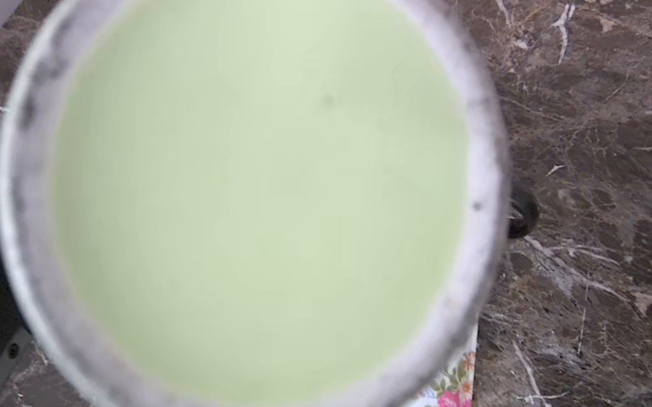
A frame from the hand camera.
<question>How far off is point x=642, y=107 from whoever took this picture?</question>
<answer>about 0.371 m</answer>
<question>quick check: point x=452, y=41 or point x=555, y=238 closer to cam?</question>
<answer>point x=452, y=41</answer>
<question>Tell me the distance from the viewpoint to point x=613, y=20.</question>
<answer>about 0.404 m</answer>
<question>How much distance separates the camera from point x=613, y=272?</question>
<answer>about 0.333 m</answer>
